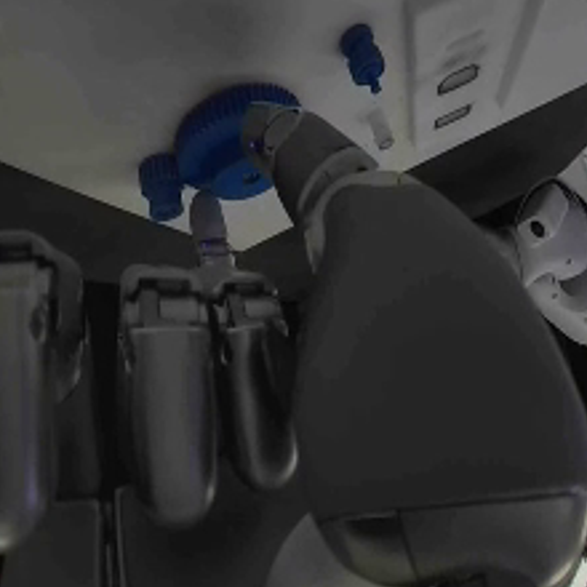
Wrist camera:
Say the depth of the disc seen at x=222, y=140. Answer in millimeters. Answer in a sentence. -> The z-distance from the camera to the disc seen at x=222, y=140 is 134 millimeters.
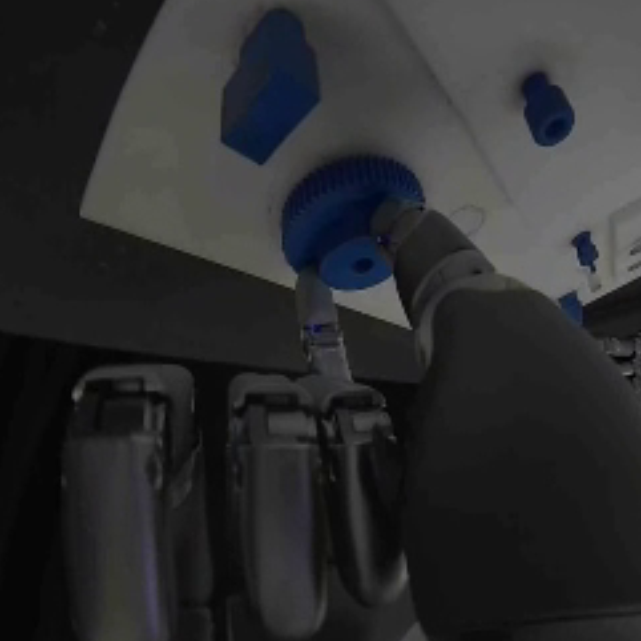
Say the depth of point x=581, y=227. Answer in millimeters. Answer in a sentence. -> The z-distance from the camera to point x=581, y=227 is 175 millimeters.
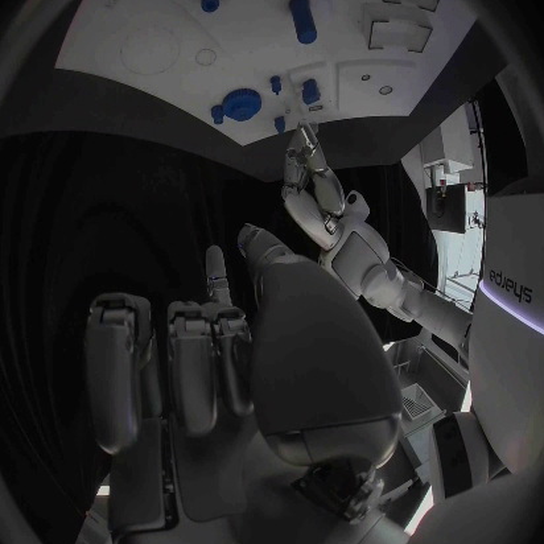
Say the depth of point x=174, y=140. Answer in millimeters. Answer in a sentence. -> The z-distance from the camera to point x=174, y=140 is 294 millimeters.
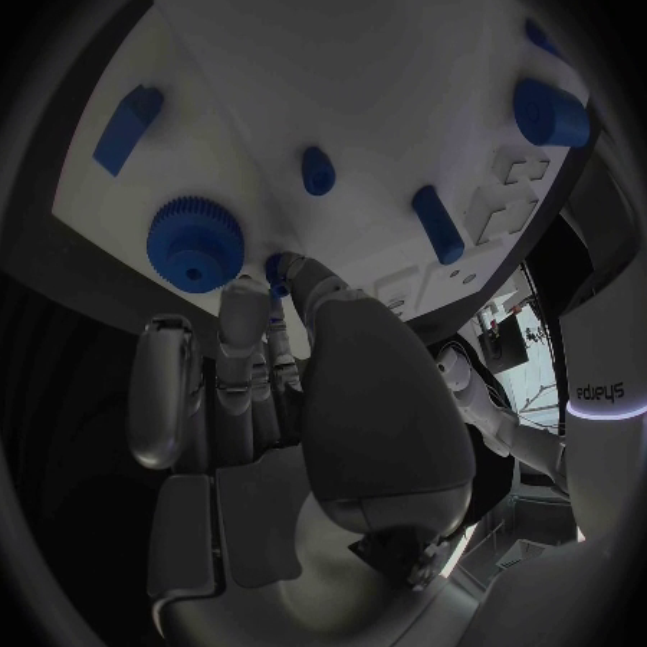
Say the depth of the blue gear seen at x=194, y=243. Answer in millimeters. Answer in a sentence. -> The z-distance from the camera to the blue gear seen at x=194, y=243 is 84 millimeters.
